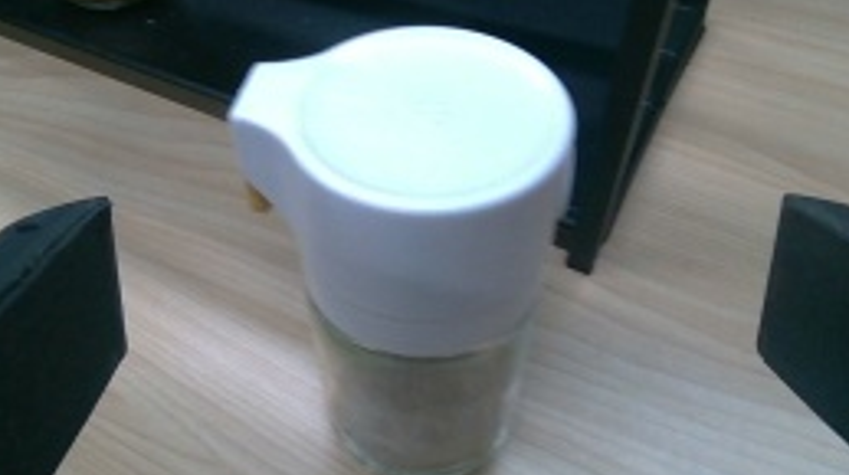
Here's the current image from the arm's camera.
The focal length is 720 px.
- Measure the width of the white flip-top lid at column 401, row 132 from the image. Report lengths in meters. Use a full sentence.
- The white flip-top lid at column 401, row 132 is approximately 0.058 m in width.
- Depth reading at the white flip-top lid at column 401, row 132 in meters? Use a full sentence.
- Looking through the camera, the white flip-top lid at column 401, row 132 is about 0.141 m away.
